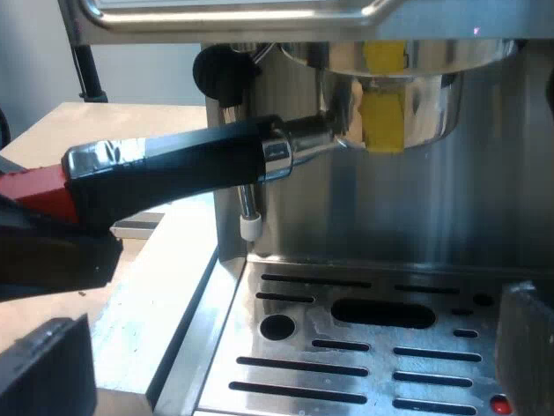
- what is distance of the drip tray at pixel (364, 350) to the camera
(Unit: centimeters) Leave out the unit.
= 27.3
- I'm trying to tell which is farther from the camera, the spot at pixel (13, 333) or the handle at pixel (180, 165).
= spot at pixel (13, 333)
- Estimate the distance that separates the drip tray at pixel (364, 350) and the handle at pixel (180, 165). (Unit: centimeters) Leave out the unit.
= 14.0
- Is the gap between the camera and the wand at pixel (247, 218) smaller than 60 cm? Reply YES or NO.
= YES
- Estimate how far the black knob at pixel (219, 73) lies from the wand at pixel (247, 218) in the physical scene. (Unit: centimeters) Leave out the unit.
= 8.7
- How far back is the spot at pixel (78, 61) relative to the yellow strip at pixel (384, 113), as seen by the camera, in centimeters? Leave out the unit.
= 70.1
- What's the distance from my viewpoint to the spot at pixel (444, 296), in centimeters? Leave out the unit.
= 30.0
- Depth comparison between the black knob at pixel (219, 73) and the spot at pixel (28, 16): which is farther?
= spot at pixel (28, 16)
